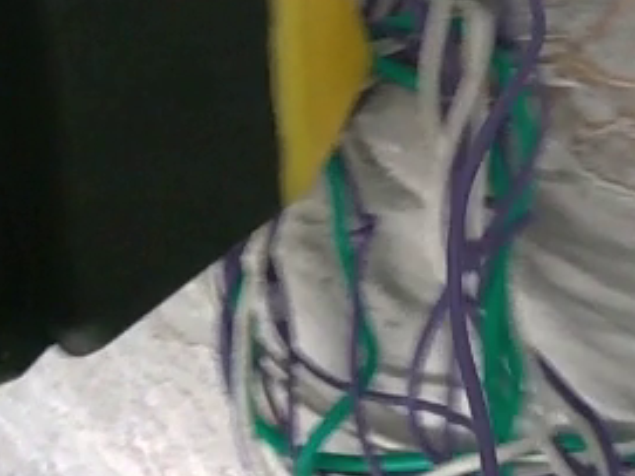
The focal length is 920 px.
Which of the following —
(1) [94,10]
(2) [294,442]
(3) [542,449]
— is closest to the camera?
(1) [94,10]

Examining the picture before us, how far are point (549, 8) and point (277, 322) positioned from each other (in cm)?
8.1

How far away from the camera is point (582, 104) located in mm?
150

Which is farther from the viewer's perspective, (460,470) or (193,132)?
(460,470)

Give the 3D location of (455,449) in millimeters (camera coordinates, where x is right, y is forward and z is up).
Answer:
(25, 163, -38)

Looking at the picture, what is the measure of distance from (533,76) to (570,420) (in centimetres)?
5.9

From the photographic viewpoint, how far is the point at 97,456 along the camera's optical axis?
214 millimetres

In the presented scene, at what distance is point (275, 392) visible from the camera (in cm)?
18.6

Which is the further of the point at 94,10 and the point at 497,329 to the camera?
the point at 497,329

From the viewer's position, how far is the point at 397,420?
0.558 feet

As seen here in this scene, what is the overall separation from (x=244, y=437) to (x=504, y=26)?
0.315ft

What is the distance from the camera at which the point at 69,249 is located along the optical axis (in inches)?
4.50

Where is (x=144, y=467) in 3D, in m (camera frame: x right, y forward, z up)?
(-0.036, 0.206, -0.049)

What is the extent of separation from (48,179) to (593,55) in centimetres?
8.9

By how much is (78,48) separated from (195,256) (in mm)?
32

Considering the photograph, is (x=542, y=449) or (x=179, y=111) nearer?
(x=179, y=111)

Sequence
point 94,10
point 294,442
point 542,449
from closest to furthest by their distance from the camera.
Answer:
point 94,10
point 542,449
point 294,442

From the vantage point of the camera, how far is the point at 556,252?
15.2 cm

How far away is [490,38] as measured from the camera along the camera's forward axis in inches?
6.29

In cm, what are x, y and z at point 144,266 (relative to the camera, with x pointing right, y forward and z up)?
(-2.1, 12.2, -0.3)

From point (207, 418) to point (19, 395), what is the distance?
0.057 meters

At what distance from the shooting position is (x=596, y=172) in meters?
0.148

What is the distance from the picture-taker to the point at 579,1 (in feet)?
0.493
